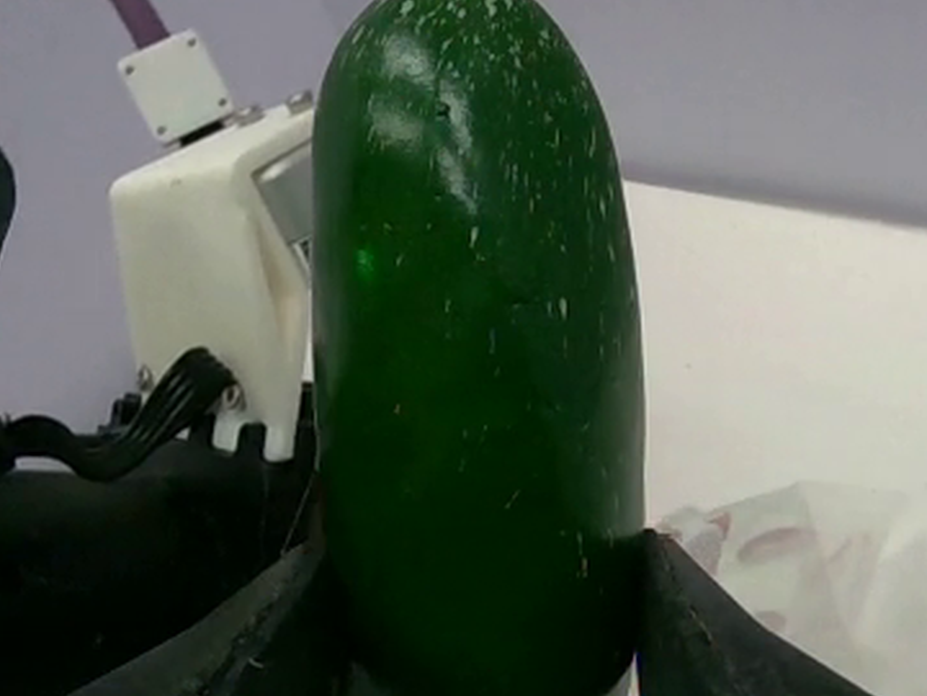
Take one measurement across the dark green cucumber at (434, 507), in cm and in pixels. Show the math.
Actual size ≈ 4.2 cm
Edges: (322, 514), (641, 496)
Size in pixels = √((641 − 322)² + (514 − 496)²) = 320 px
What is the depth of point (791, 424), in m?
0.543
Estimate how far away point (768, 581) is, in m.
0.488
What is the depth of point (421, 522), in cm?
12.4
